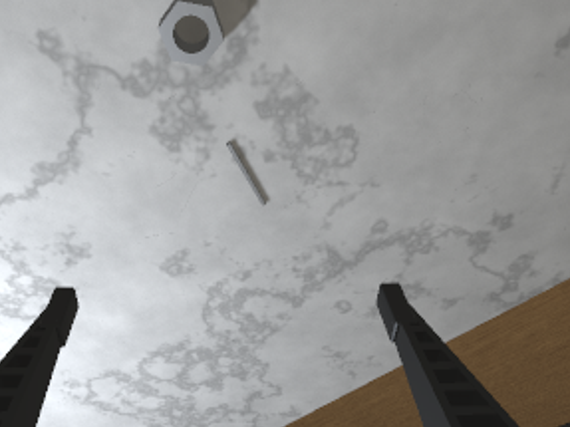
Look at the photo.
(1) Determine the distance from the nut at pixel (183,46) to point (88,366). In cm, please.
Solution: ~40.9 cm.
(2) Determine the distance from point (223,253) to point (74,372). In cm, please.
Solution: ~26.9 cm.
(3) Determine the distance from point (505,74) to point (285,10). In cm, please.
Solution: ~17.6 cm.
